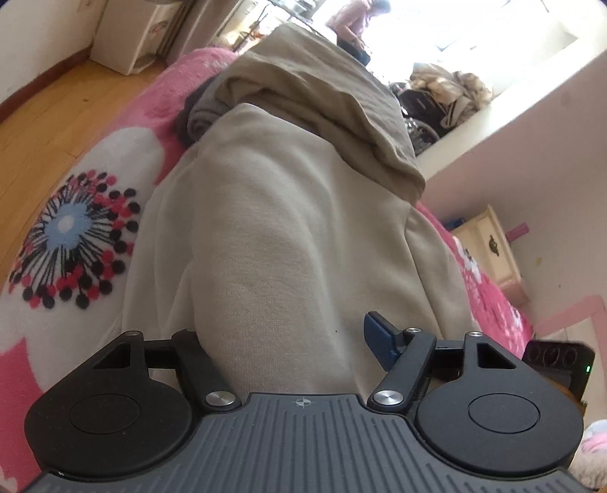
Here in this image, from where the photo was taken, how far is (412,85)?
1.66m

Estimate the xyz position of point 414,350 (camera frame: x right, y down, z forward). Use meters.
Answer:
(0.036, 0.034, 0.082)

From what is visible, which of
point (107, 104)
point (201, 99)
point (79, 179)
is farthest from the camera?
point (107, 104)

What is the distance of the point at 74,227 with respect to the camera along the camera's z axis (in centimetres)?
16.2

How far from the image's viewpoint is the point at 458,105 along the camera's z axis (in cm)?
152.3

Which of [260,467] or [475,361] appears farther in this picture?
[475,361]

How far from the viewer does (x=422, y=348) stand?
8.2 cm

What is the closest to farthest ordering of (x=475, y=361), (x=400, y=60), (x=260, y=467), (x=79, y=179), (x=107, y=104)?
(x=260, y=467) → (x=475, y=361) → (x=79, y=179) → (x=107, y=104) → (x=400, y=60)

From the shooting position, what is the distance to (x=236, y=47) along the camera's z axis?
5.175 ft

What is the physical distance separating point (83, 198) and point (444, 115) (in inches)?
81.40

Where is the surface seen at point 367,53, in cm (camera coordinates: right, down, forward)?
(56.5, -169.7, 203.9)

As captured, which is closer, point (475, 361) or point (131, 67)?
point (475, 361)

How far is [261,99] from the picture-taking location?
22.4 cm

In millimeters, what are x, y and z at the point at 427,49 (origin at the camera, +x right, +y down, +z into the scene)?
(1318, -2095, 2264)

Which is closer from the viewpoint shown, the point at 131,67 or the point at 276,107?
the point at 276,107

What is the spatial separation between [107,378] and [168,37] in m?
1.45

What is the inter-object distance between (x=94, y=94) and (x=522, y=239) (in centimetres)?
260.4

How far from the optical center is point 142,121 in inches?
9.74

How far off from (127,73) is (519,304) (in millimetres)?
2440

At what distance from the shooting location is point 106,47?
0.75 m

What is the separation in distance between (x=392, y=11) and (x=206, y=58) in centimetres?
289.3

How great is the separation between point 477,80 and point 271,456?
2.15 metres

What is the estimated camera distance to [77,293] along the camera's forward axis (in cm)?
14.4
